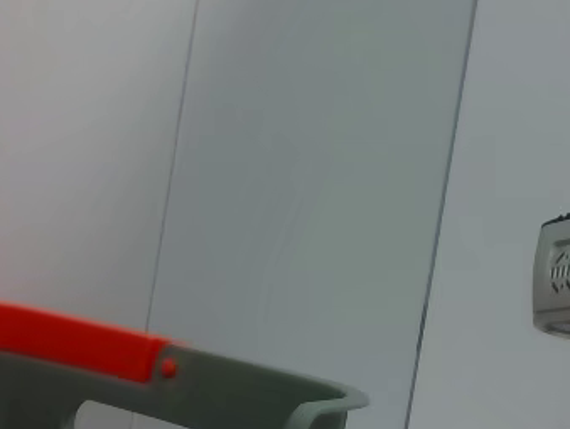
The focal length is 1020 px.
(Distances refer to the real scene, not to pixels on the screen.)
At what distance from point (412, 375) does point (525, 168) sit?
0.227 m

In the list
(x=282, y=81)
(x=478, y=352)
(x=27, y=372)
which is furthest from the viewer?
(x=478, y=352)

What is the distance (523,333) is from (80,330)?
0.533 meters

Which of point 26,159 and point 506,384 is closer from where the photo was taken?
point 26,159

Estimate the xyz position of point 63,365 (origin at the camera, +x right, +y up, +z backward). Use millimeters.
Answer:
(-112, -77, -522)

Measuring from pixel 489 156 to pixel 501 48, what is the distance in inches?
4.05

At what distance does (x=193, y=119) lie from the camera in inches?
26.92

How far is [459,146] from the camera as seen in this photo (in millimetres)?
989

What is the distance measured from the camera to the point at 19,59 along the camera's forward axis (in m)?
0.568

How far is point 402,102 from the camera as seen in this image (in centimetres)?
90.1

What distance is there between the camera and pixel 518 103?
3.154ft

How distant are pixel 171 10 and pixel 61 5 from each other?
88 millimetres

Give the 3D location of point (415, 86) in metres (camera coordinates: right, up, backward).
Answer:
(0.117, 0.114, -0.917)

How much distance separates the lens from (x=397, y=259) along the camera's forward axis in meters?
0.933

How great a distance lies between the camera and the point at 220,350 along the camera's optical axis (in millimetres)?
740

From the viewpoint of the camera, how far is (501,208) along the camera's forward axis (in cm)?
96.2

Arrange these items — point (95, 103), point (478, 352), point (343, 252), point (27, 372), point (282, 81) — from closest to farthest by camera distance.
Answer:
point (27, 372) < point (95, 103) < point (282, 81) < point (343, 252) < point (478, 352)

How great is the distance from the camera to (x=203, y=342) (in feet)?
2.371

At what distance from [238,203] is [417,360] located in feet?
1.113

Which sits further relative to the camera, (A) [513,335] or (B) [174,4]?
(A) [513,335]

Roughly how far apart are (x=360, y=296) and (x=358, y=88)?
0.594 feet

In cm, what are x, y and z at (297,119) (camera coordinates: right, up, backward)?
(1.0, 7.2, -77.8)

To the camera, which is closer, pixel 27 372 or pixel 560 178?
pixel 27 372
